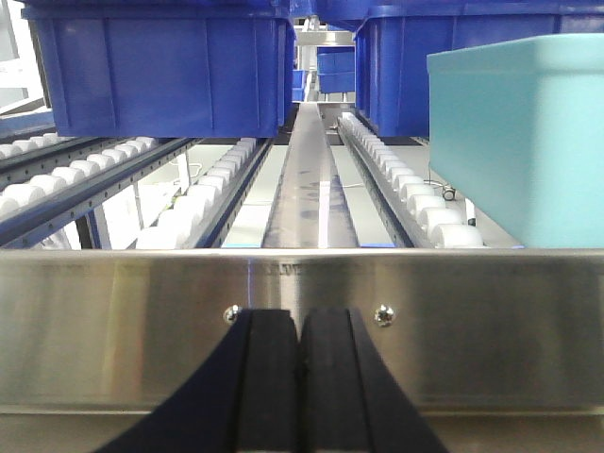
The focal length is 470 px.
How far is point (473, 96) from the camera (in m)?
0.32
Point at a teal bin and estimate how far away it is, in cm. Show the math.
Location: (520, 142)
Edges: (515, 41), (515, 239)
Size in the image = 239 - 41 = 198 px
Actual size ≈ 10.4 cm
Depth = focal length * actual size / size in the image = 470 * 10.4 / 198 = 24.7 cm
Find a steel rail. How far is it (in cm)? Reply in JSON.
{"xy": [491, 322], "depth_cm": 19.1}
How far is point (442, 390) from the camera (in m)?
0.19
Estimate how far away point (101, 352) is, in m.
0.19
